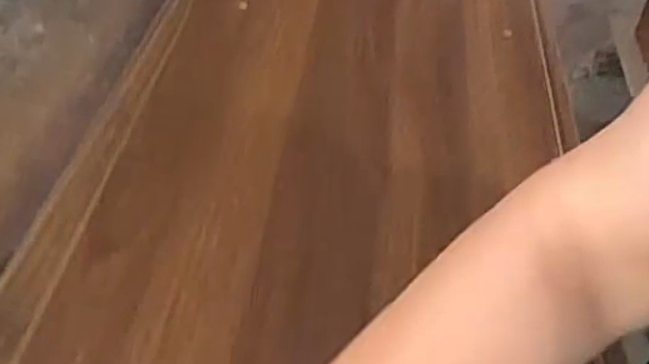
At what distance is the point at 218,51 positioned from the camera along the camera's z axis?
2.237ft

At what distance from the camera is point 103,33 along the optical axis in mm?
751

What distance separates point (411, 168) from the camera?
1.855 feet

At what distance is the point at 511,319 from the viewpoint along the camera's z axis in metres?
0.34

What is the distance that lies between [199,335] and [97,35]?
42.3cm

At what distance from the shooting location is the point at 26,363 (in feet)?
1.39

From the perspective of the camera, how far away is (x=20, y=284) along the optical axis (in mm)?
480

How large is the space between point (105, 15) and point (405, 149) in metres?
0.39

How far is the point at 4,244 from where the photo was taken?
0.58 metres

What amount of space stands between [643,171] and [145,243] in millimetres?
325

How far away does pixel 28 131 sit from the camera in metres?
0.66

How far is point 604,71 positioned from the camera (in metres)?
1.88

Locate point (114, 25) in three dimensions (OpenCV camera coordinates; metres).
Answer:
(-0.219, -0.164, 0.758)

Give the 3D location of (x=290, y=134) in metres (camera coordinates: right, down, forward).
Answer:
(-0.028, -0.039, 0.584)

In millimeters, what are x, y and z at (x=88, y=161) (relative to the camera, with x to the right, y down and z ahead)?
(-180, -16, 560)
